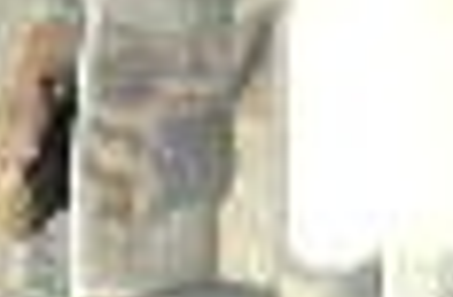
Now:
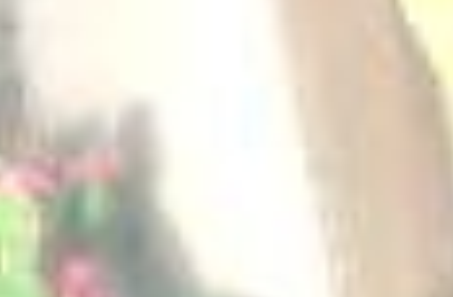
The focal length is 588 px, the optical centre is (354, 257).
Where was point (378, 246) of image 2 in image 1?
out of view
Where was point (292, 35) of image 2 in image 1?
out of view
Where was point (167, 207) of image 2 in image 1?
out of view
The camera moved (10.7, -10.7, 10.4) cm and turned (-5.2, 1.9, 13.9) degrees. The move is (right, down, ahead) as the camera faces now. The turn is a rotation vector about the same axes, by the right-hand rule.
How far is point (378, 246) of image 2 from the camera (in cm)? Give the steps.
Same point in image 1: out of view, so can't triangulate
Estimated depth ≈ 23.0 cm
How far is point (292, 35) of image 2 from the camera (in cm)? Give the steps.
Same point in image 1: out of view, so can't triangulate
Estimated depth ≈ 23.6 cm
